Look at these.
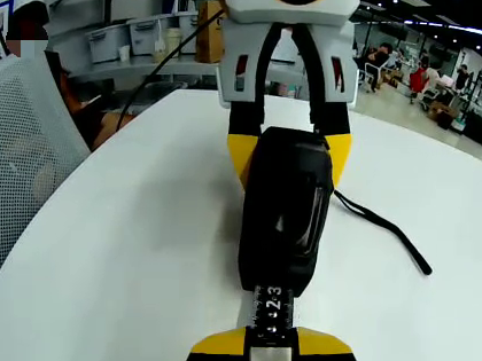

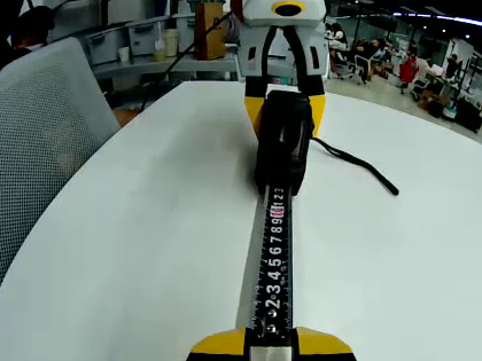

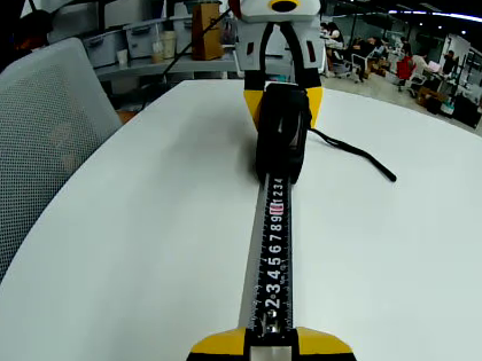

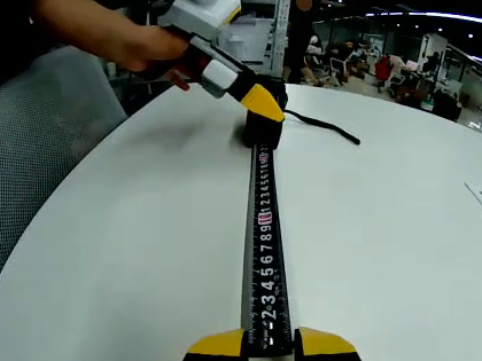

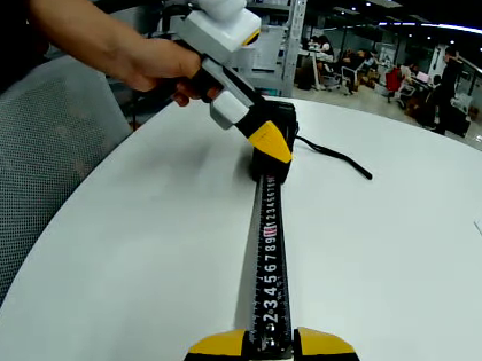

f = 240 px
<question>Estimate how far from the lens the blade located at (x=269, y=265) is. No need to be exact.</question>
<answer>Approximately 155 millimeters.</answer>
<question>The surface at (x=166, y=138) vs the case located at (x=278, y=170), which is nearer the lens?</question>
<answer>The case located at (x=278, y=170) is closer to the camera.</answer>
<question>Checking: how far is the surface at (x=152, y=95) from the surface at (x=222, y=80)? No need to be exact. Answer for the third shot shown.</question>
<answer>1044 millimeters or so.</answer>
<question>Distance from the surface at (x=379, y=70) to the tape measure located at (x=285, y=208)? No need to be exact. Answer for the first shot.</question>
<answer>Looks like 4913 millimeters.</answer>
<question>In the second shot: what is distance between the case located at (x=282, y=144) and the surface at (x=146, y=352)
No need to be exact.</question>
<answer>Best guess: 188 millimeters.</answer>
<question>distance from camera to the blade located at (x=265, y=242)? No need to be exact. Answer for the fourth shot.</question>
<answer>It's about 166 millimeters away.</answer>
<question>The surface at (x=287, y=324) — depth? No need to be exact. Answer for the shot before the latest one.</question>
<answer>Estimated at 111 millimeters.</answer>
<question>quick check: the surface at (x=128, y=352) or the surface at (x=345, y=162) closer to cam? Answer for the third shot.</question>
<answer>Closer: the surface at (x=128, y=352)</answer>
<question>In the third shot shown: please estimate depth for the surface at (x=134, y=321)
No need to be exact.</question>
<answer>About 130 millimeters.</answer>
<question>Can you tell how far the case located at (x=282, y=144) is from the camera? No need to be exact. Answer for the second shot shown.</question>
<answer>The depth is 202 millimeters.</answer>
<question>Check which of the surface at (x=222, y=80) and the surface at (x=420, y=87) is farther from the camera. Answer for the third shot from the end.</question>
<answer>Probably the surface at (x=420, y=87).</answer>
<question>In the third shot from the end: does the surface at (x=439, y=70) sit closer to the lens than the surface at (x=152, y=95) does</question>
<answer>no</answer>
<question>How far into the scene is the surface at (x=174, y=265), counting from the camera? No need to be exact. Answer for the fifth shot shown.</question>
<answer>It's about 195 millimeters away.</answer>
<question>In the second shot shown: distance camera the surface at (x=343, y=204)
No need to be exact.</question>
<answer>It's about 227 millimeters away.</answer>
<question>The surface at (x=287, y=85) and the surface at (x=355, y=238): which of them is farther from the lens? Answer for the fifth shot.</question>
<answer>That would be the surface at (x=287, y=85).</answer>
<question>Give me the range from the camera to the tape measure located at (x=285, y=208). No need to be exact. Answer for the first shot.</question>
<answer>That's 120 millimeters.</answer>
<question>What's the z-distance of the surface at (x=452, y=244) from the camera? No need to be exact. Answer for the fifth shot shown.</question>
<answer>Roughly 211 millimeters.</answer>
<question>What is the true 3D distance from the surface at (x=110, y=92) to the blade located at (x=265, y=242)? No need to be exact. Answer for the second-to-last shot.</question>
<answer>Roughly 422 millimeters in a straight line.</answer>
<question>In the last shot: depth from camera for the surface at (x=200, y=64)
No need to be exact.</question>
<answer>236 millimeters from the camera.</answer>
